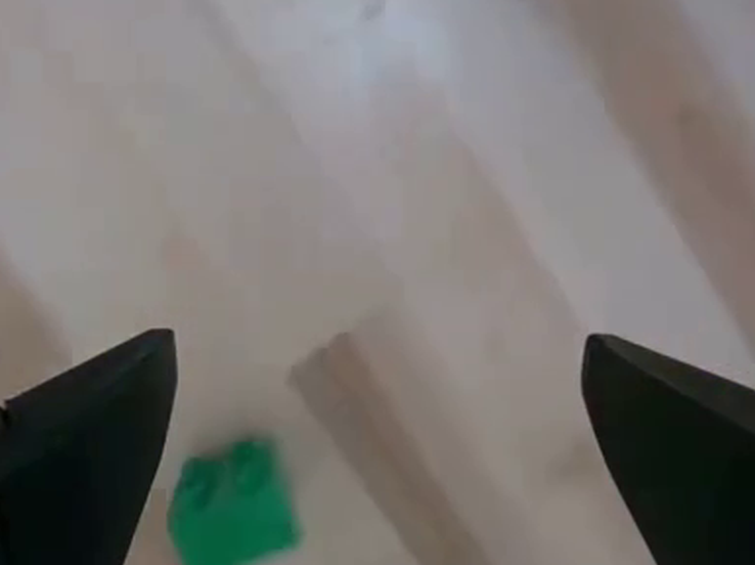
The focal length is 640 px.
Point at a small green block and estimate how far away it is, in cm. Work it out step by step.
Position in the image: (231, 511)
Edges: (169, 534), (291, 482)
Span in pixels = √((291 − 169)² + (534 − 482)²) = 133 px
Physical span ≈ 3.5 cm
Distance from the camera = focal length × physical span / span in pixels = 640 × 3.5 / 133 = 16.8 cm
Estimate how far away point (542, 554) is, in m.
0.211
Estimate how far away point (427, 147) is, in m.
0.198
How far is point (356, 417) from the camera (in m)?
0.202
